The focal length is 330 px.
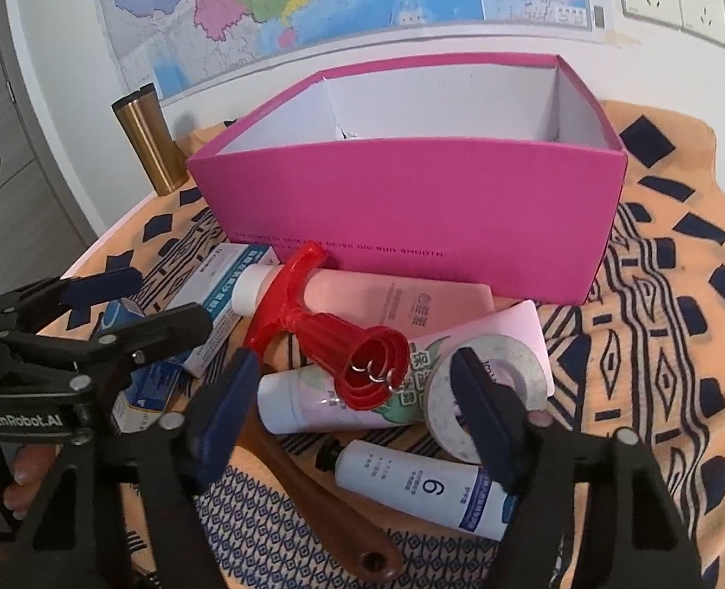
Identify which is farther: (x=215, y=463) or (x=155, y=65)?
(x=155, y=65)

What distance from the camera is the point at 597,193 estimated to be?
122mm

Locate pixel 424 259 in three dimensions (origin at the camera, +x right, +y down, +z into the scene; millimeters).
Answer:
(38, -21, 201)

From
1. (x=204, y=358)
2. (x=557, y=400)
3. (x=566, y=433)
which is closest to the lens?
(x=566, y=433)

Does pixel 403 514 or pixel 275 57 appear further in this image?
pixel 275 57

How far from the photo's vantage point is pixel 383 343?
0.130 m

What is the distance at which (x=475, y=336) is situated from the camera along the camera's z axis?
154mm

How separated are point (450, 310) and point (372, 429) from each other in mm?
79

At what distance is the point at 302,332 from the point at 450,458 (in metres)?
0.092

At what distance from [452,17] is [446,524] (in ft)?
1.483

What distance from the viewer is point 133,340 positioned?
0.100 meters

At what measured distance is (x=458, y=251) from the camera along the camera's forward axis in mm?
185

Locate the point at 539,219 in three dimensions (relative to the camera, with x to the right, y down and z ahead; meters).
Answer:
(0.089, -0.036, 0.147)

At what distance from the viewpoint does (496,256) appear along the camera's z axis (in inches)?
6.97

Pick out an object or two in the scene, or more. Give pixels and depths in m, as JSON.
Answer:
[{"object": "tape roll", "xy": [446, 407], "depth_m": 0.140}, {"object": "gold tumbler", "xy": [146, 145], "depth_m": 0.424}, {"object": "open pink box", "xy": [420, 210], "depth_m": 0.174}, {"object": "pink tube", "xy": [382, 296], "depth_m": 0.195}, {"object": "wooden comb-like massager", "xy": [322, 503], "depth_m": 0.129}]

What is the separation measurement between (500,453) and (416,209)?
0.133 meters

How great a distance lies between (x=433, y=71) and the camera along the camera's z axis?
0.302 metres

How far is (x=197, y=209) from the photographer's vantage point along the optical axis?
40.3 centimetres
